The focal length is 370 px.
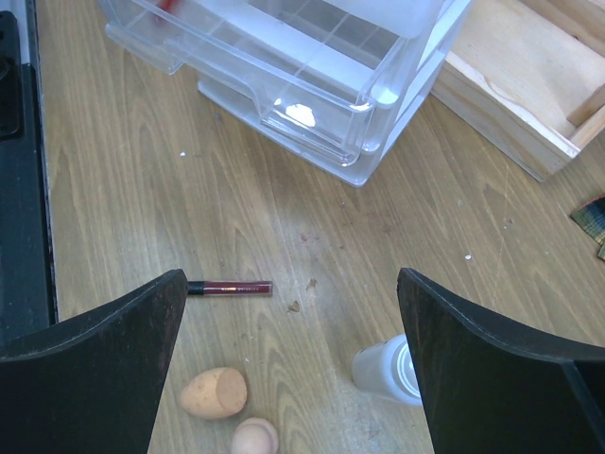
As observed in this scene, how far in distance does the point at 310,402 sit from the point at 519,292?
23.5 centimetres

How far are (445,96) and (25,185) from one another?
1.603 ft

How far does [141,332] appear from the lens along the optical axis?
109 mm

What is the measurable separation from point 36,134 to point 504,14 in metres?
0.62

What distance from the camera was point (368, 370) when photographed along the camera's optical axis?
10.61 inches

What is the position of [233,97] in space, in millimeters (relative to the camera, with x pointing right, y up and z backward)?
(-83, 152, -428)

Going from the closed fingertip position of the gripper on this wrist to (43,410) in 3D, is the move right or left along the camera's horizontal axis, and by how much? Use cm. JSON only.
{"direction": "left", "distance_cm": 4.3}

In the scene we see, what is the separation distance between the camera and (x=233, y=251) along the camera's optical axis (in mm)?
379

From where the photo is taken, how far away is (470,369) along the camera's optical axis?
0.08 metres

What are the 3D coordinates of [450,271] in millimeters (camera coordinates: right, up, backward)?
(149, -44, -379)

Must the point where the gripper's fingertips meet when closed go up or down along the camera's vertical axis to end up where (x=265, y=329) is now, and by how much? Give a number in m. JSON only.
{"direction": "down", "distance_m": 0.076}

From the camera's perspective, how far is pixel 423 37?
0.23 m

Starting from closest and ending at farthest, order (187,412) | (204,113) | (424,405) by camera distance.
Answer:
(424,405) < (187,412) < (204,113)

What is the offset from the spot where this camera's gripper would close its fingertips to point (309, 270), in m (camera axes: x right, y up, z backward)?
(0.011, -0.023, -0.225)

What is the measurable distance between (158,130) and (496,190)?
1.290 feet

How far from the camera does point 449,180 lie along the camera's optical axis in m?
0.42

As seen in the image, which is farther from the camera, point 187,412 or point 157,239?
point 157,239

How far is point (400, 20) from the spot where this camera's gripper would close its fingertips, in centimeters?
17.2

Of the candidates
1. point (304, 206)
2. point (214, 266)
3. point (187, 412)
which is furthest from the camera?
point (304, 206)

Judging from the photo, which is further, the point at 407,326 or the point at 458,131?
the point at 458,131

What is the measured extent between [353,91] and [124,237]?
26.8 centimetres

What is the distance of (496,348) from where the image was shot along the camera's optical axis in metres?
0.07

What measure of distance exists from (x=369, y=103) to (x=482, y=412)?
180 mm

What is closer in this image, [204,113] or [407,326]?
[407,326]

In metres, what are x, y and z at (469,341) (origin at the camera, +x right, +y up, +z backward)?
(0.038, -0.026, -0.084)

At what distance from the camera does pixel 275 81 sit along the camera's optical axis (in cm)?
23.7

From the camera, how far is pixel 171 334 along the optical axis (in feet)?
0.44
